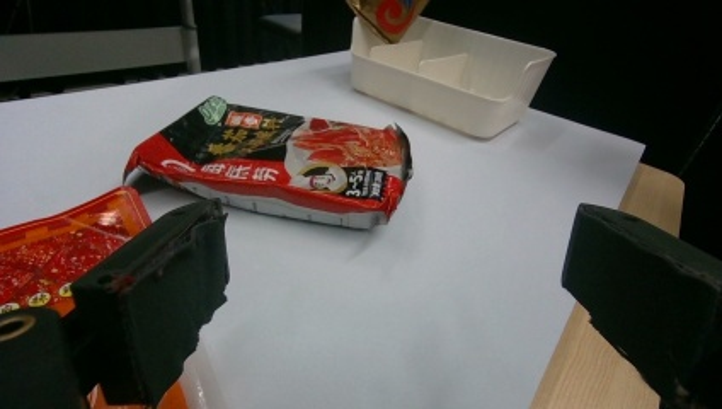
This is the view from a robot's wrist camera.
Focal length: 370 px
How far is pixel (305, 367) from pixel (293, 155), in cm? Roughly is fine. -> About 16cm
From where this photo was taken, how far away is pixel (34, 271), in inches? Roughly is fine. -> About 7in
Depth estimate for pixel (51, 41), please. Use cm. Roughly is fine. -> About 136cm
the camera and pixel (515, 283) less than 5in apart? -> No
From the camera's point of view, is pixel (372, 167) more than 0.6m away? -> No
